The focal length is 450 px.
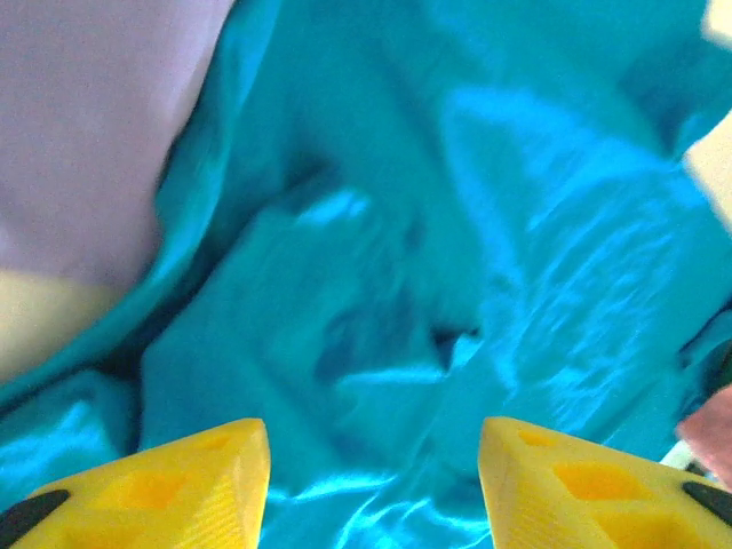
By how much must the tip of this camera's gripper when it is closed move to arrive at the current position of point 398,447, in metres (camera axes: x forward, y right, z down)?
(0.160, 0.017, 0.063)

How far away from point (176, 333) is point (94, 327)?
24mm

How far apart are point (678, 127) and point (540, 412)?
0.206m

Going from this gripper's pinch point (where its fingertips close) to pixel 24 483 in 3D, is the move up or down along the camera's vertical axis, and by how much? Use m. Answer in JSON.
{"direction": "down", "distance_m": 0.035}

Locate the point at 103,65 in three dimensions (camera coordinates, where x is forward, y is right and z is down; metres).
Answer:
(0.108, -0.064, -0.051)

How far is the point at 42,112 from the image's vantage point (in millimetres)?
106

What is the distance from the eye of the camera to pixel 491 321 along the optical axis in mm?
252

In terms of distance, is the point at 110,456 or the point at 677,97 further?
the point at 677,97

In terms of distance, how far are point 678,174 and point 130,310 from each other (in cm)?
31.5

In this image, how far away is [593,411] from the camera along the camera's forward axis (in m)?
0.368

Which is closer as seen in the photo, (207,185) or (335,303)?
(207,185)

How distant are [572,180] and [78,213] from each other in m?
0.218

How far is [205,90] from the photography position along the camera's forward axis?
12.5 cm

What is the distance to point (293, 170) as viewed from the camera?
6.26 inches

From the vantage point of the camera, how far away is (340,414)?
21.6 centimetres

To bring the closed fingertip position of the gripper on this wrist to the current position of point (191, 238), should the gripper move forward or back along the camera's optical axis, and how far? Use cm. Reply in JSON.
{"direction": "forward", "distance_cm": 4.4}

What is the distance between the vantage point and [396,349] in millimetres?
205

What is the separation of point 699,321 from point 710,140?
184 mm

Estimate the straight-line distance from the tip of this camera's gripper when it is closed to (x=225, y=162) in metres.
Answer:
0.090

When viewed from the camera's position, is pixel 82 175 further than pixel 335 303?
No

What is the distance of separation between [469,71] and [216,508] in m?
0.160

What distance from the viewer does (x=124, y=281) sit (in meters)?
0.144

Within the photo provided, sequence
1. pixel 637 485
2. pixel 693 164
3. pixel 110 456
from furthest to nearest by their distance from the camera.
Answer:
pixel 693 164, pixel 110 456, pixel 637 485

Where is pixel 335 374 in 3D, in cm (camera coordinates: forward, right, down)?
(19.5, -1.3, 4.4)

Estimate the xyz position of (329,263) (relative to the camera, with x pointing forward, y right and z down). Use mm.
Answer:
(172, -14, -4)

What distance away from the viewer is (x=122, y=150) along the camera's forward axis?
0.119 meters

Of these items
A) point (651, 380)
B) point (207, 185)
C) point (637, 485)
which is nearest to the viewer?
point (637, 485)
